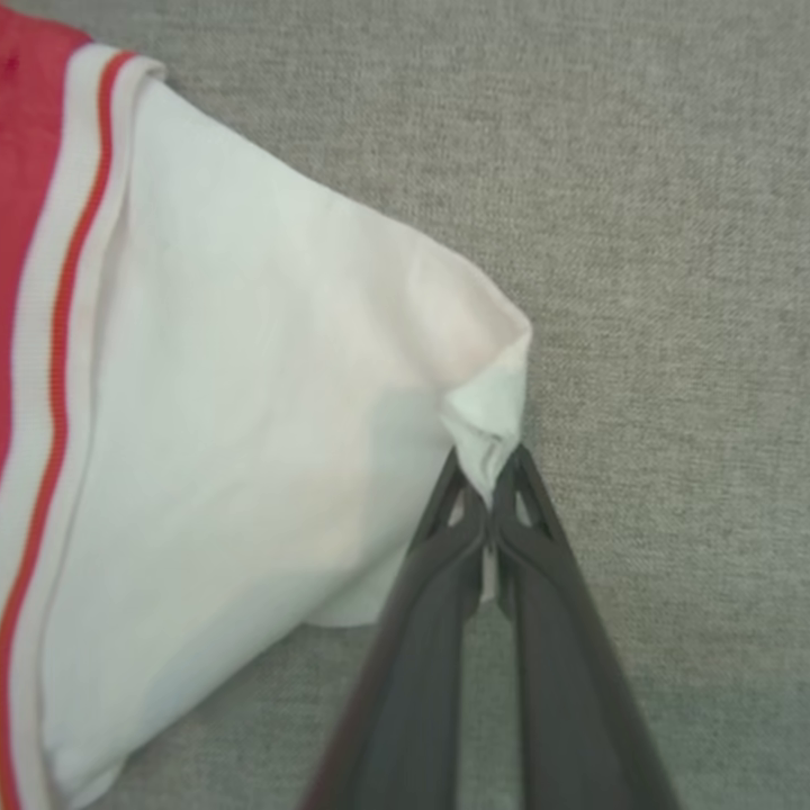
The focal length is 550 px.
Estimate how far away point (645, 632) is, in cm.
11.6
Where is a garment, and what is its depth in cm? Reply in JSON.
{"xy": [126, 369], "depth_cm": 11.1}
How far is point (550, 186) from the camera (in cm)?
12.0
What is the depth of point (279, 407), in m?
0.109
